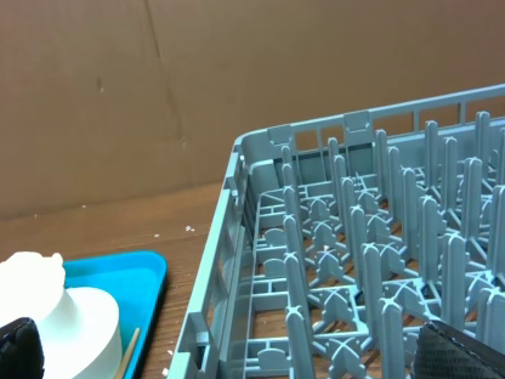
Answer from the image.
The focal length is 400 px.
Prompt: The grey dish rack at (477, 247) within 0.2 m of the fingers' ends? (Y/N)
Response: N

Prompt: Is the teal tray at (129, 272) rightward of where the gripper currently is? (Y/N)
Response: N

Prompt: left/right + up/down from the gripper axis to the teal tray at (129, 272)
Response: left 0.118 m and down 0.204 m

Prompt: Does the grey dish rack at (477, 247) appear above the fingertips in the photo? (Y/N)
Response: Y

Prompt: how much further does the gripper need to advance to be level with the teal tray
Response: approximately 0.313 m

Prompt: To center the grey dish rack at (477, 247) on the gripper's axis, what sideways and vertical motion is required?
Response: right 0.224 m and down 0.116 m

